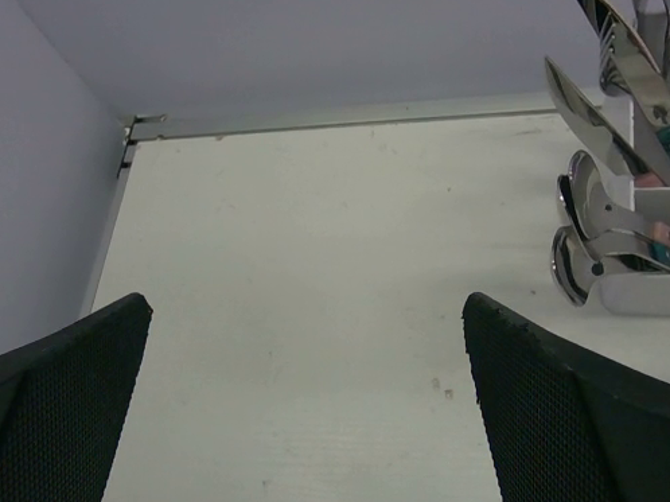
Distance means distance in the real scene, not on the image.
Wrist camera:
Question: Work out how far point (541, 132) is from point (347, 53). Tell me briefly.
Answer: 183 millimeters

Question: Find the distance between point (643, 412) and point (583, 66). Tell me briefly.
Answer: Straight line: 464 millimeters.

Question: distance camera point (541, 132)
Tell me briefly.
Answer: It's about 449 millimeters away.

